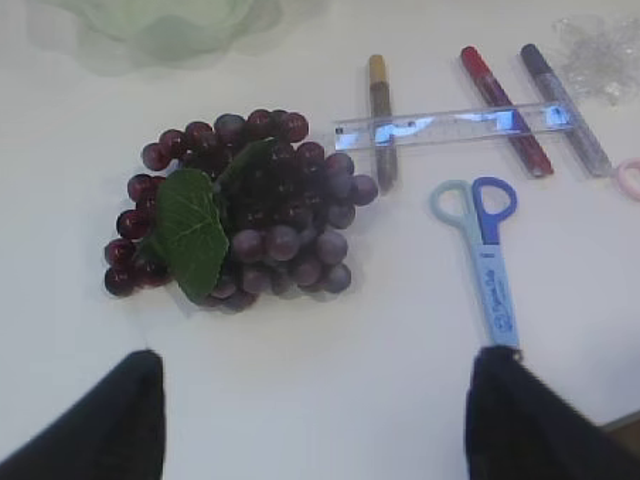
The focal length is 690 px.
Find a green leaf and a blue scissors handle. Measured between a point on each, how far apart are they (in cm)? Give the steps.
Green leaf: pixel (190, 230), depth: about 38.2 cm
Blue scissors handle: pixel (489, 221), depth: about 43.3 cm
Offset in the image plane: about 17.8 cm
Depth offset = 43.3 - 38.2 = 5.1 cm
Straight-line distance = sqrt(offset in the image plane^2 + depth offset^2) = sqrt(17.8^2 + 5.1^2) = 18.5 cm
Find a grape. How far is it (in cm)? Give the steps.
Position in the image: (283, 242)
Edges: (283, 225), (283, 261)
Apparent size = 261 - 225 = 36 px
Real size: about 1.9 cm
Distance from the camera = focal length * real size / apparent size = 690 * 1.9 / 36 = 36.4 cm
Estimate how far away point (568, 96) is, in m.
0.501
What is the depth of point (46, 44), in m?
0.568
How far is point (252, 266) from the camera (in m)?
0.378
